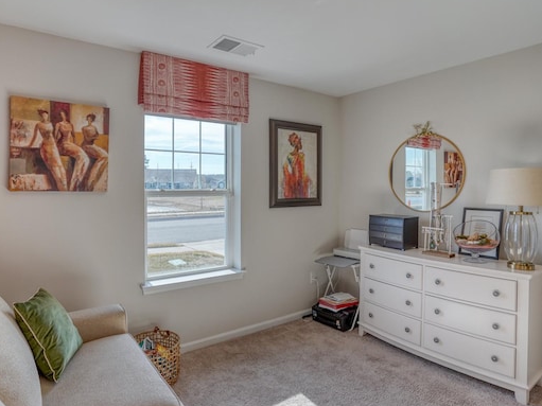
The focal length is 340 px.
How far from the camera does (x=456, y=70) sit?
3.02 m

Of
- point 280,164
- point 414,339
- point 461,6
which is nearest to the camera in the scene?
point 461,6

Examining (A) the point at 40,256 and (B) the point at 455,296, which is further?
(B) the point at 455,296

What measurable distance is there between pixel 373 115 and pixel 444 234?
55.2 inches

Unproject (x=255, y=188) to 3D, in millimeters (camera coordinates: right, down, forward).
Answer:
(-159, -144, 3247)

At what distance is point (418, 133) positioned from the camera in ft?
10.8

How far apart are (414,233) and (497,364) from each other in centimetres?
111

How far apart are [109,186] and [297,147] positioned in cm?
191

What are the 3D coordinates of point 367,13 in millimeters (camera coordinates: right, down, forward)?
(568, -1130, 2043)

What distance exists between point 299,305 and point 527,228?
209cm

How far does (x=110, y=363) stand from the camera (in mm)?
1680

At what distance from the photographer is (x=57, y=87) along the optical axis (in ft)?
7.19

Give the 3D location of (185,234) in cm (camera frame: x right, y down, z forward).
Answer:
(-75, 28, 291)

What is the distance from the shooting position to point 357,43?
249 centimetres

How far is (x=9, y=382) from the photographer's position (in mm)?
1084

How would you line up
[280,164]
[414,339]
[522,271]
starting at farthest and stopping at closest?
[280,164], [414,339], [522,271]

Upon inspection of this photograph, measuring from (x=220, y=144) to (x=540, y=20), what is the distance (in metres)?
2.39

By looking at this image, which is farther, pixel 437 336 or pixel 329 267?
pixel 329 267

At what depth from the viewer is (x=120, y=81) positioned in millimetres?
2449

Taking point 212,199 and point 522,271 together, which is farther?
point 212,199

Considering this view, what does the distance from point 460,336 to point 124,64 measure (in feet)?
10.5

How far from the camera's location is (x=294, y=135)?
3524mm

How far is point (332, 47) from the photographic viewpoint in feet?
8.31
